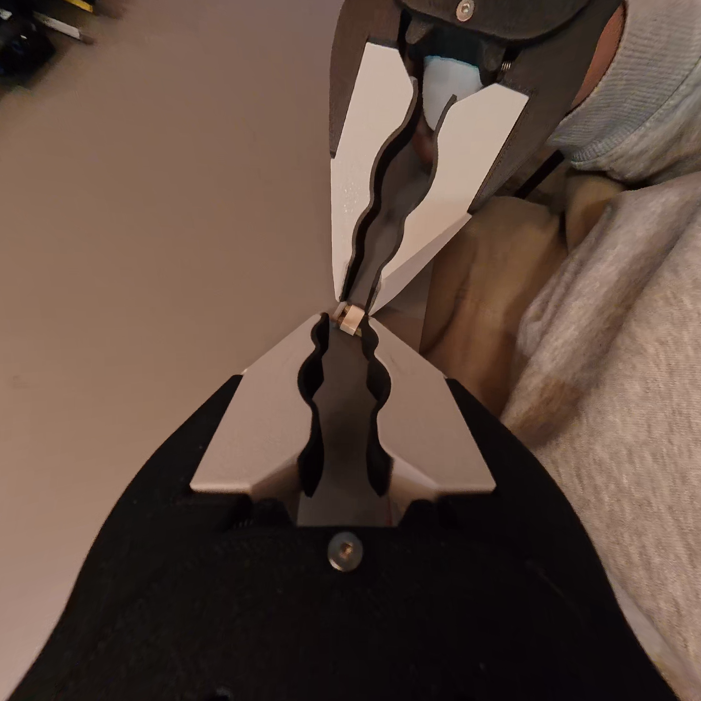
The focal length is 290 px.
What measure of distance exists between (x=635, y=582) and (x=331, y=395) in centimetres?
13.0

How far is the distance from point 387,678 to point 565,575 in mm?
35

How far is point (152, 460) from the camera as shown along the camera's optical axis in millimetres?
70

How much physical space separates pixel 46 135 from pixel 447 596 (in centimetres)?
25.1

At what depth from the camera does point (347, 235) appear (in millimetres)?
137

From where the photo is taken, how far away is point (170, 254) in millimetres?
150

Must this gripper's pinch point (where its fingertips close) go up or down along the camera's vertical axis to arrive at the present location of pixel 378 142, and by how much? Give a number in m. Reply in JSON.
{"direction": "up", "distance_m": 0.072}

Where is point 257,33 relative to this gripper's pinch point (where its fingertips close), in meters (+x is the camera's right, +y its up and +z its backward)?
(-0.063, 0.202, -0.048)

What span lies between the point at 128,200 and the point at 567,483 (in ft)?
0.788

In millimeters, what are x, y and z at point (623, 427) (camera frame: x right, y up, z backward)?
(101, -28, -109)

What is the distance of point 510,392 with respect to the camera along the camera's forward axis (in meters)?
0.197

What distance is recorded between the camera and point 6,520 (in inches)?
4.38

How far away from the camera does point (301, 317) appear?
0.157 metres

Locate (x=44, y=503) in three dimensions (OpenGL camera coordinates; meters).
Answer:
(-0.119, -0.060, -0.115)

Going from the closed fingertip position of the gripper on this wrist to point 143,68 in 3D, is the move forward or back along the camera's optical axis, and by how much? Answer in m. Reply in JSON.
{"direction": "forward", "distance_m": 0.022}

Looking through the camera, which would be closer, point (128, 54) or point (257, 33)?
point (128, 54)

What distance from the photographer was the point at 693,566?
0.307ft

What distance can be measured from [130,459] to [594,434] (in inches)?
7.35

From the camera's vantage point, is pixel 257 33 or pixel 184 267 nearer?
pixel 184 267

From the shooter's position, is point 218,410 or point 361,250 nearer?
point 218,410

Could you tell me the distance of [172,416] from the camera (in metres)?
0.132

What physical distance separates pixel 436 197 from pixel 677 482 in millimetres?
135

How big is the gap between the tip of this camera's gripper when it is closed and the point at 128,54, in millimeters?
209

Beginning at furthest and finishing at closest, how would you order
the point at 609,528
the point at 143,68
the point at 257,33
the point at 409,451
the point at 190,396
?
the point at 257,33 > the point at 143,68 > the point at 190,396 > the point at 609,528 > the point at 409,451

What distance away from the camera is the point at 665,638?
0.095m

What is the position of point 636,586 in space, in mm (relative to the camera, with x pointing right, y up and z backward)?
(96, -80, -99)

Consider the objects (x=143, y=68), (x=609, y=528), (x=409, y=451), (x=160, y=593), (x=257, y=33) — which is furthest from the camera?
(x=257, y=33)
